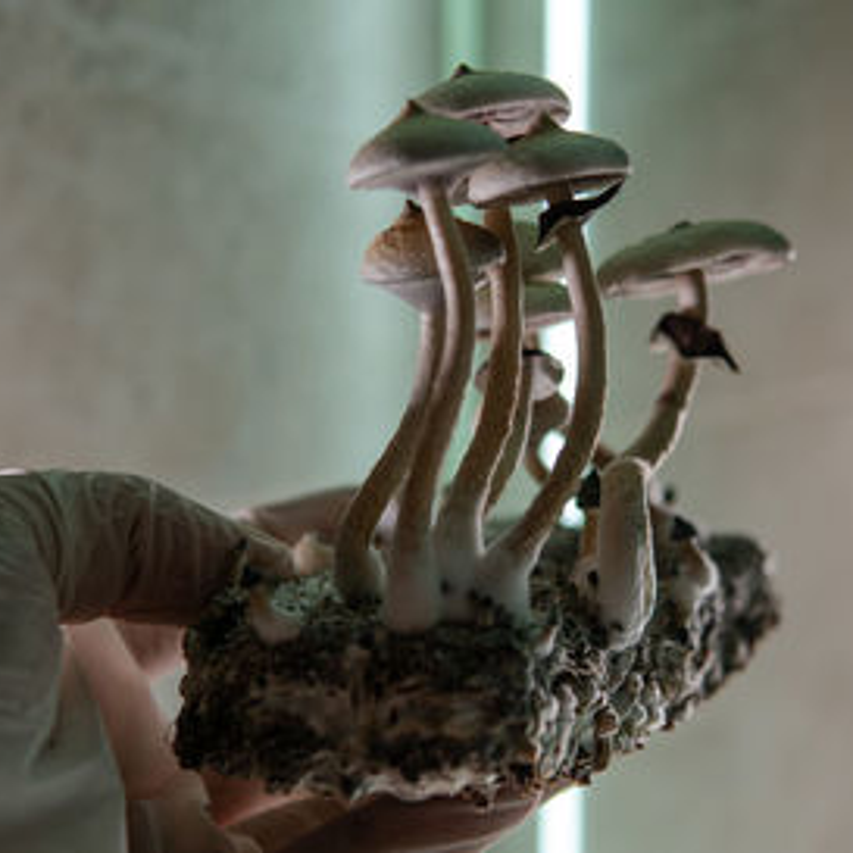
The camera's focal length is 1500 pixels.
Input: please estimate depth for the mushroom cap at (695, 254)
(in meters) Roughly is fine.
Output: Approx. 0.35 m
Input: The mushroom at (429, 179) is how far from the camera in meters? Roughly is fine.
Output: Approx. 0.30 m
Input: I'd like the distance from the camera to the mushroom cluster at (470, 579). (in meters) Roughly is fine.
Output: Approx. 0.32 m
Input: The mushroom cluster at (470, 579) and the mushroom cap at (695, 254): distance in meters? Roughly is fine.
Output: Approx. 0.10 m
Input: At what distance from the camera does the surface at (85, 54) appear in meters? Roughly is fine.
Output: Approx. 0.45 m
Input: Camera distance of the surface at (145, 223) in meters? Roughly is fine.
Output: Approx. 0.47 m
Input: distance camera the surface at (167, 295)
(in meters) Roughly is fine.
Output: Approx. 0.48 m
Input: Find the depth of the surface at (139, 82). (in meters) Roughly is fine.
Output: Approx. 0.47 m
